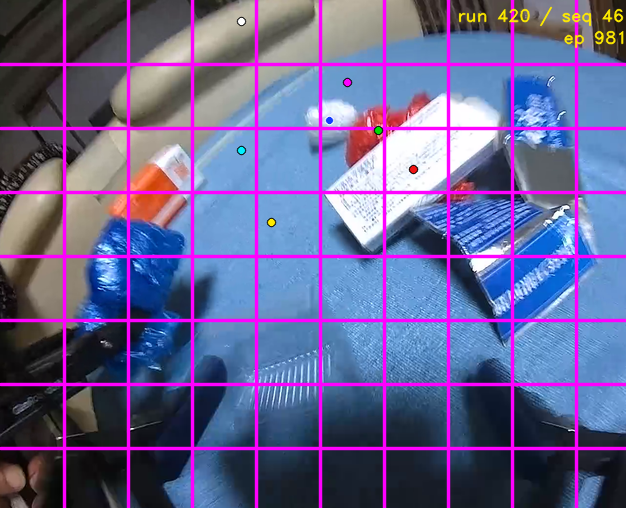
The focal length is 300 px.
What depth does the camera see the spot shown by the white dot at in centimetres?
About 49.6 centimetres.
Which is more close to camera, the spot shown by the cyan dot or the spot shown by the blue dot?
The spot shown by the blue dot, by the look of it.
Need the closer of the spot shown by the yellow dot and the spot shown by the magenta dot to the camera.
The closer one is the spot shown by the yellow dot.
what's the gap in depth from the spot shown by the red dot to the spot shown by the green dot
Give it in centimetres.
About 3.1 centimetres.
